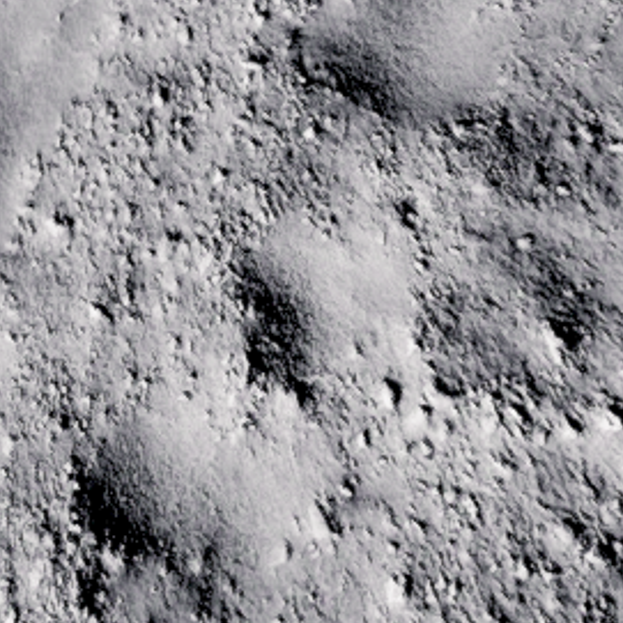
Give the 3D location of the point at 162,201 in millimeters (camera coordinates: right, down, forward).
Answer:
(-731, -567, 3686)

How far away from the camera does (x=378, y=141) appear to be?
125 inches

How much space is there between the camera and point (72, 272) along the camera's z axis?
3885 mm

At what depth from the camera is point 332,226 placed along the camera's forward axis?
3.21m

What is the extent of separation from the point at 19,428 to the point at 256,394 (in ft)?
4.30

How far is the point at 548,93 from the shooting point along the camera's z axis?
2.83m

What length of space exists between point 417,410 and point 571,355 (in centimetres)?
62

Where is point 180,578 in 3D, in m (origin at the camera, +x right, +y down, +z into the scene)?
(-0.50, 1.01, 3.28)

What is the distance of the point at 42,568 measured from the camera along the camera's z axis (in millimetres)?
3603

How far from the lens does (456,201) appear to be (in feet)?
9.70

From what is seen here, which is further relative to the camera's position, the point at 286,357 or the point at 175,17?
the point at 175,17

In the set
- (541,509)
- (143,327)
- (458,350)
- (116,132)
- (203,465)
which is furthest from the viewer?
(116,132)

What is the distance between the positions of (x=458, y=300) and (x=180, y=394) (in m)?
1.33

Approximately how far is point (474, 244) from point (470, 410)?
626mm

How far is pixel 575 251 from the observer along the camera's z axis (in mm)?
2708

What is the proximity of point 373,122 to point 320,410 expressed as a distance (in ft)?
4.07

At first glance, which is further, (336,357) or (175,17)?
(175,17)

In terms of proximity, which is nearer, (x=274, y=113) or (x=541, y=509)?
(x=541, y=509)

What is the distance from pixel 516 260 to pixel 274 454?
4.12 ft

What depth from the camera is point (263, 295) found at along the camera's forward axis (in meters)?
3.33

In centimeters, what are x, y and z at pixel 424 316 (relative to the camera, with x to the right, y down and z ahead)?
(46, 0, 296)

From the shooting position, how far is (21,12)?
4.45 meters

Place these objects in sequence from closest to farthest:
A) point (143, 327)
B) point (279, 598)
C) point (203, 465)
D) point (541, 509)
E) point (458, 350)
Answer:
point (541, 509)
point (458, 350)
point (279, 598)
point (203, 465)
point (143, 327)
